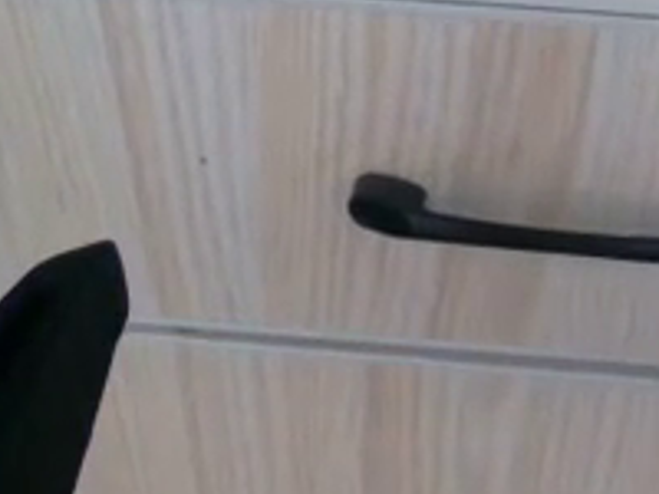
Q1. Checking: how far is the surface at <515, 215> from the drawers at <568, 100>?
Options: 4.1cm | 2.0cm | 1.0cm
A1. 4.1cm

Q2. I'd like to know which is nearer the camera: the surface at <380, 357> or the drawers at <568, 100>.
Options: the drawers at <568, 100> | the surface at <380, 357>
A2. the drawers at <568, 100>

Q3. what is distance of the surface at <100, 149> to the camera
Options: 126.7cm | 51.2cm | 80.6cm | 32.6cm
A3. 32.6cm

